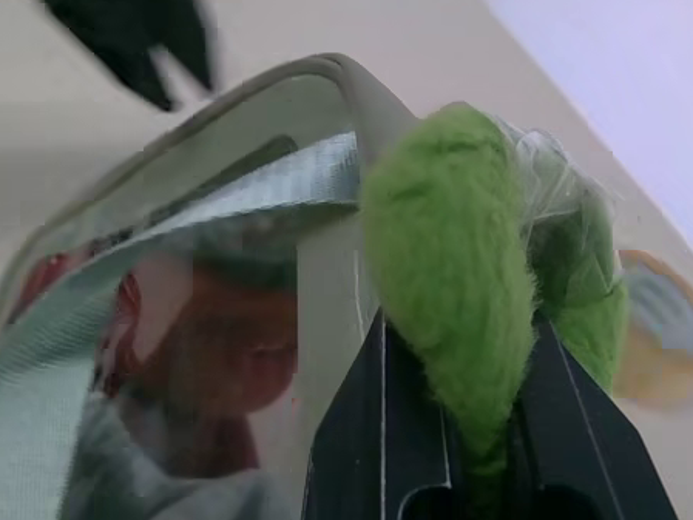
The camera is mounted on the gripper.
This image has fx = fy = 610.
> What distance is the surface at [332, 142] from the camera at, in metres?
around 0.126 metres
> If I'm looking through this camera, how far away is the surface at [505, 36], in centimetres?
around 77.9 centimetres
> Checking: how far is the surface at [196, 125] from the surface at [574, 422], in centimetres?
around 14.6 centimetres
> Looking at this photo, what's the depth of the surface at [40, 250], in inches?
around 8.8 inches
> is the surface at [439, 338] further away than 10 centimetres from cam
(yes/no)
no
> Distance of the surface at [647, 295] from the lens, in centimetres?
around 52.0 centimetres
